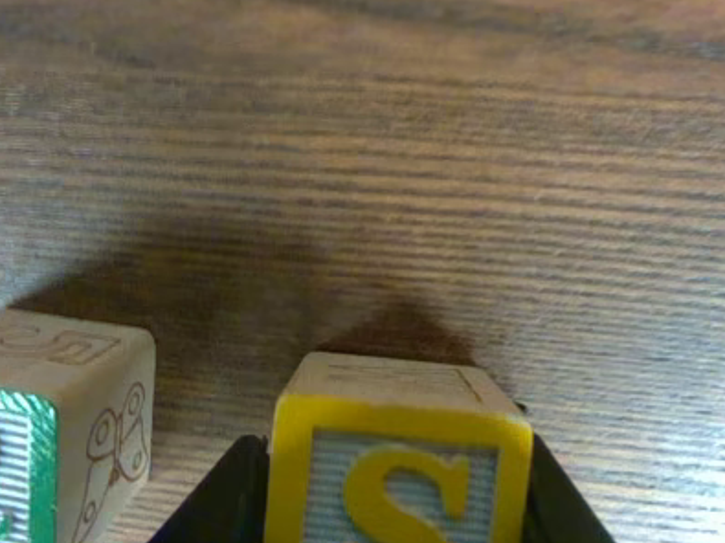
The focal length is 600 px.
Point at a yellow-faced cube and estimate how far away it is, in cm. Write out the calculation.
Position in the image: (401, 432)
Opposite edges: (272, 466), (526, 488)
Span in the image = √((526 − 272)² + (488 − 466)²) = 255 px
Physical span ≈ 3.0 cm
Distance = focal length × physical span / span in the image = 600 × 3.0 / 255 = 7.1 cm
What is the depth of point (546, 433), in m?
0.10
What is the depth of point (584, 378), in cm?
9.9
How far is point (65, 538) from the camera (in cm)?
8.1
